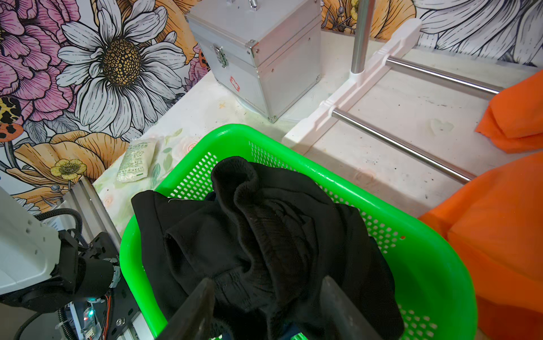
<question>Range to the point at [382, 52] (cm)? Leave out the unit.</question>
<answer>38.2</answer>
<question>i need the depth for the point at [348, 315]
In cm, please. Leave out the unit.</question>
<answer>6.8</answer>
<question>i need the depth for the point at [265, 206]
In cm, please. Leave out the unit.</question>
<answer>22.3</answer>
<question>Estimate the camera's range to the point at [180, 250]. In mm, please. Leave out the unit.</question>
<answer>222</answer>
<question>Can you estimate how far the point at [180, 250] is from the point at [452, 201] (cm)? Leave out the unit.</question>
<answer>34.5</answer>
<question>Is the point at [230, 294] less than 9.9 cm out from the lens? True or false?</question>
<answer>false</answer>
